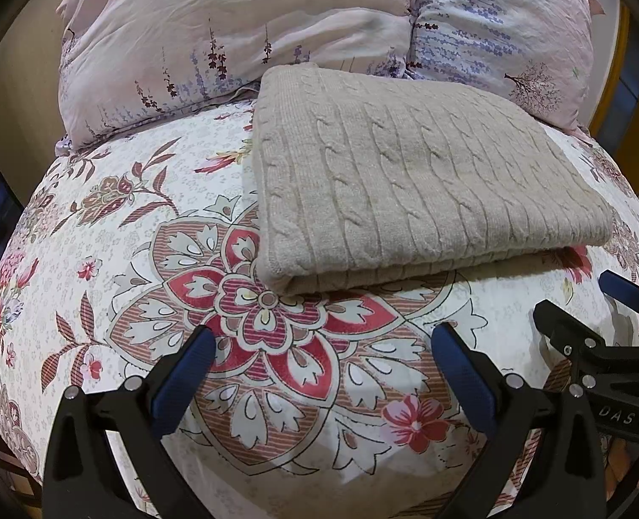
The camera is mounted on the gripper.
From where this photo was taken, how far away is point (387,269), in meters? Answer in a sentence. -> The z-distance from the camera to point (387,269) is 0.116 meters.
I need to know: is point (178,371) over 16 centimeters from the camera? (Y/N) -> N
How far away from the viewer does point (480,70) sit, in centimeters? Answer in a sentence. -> Along the camera's viewing axis, point (480,70) is 24.6 centimeters out.
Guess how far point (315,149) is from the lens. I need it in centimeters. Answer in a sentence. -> The estimated depth of point (315,149) from the camera is 11.4 centimeters.
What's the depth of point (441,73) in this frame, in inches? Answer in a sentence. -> From the lens, point (441,73) is about 10.5 inches away.
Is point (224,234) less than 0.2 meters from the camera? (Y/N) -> Y
